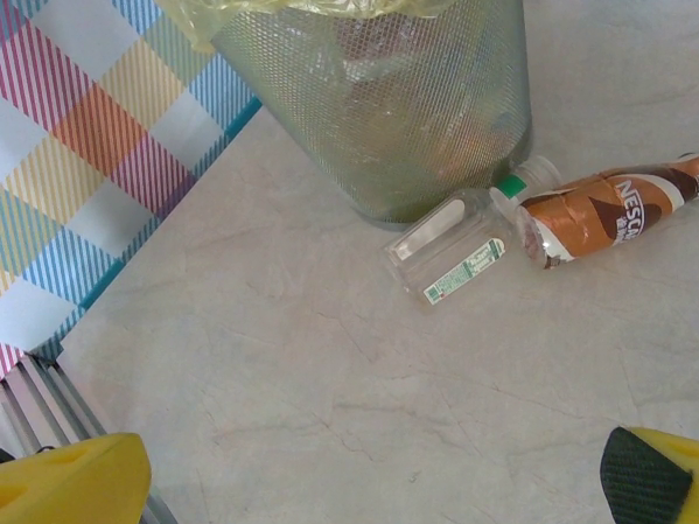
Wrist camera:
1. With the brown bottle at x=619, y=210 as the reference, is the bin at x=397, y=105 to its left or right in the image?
left
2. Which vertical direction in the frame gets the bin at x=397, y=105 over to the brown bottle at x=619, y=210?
down
